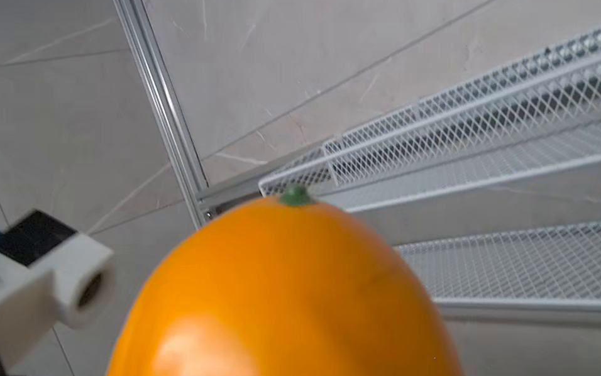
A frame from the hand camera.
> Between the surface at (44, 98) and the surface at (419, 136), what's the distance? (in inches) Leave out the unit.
21.8
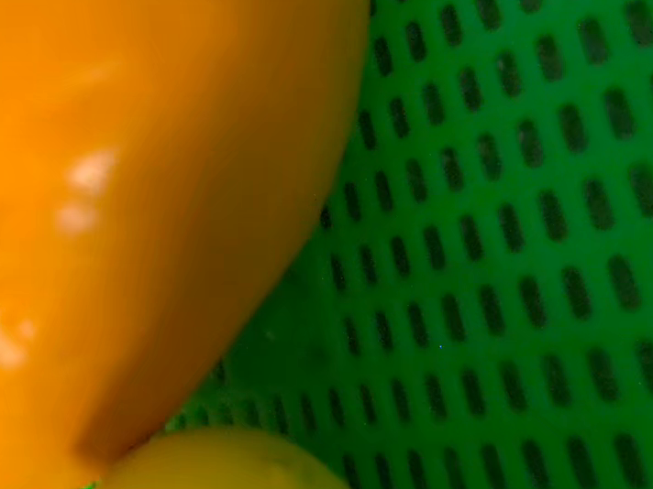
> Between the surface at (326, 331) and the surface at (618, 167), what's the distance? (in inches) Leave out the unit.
2.3
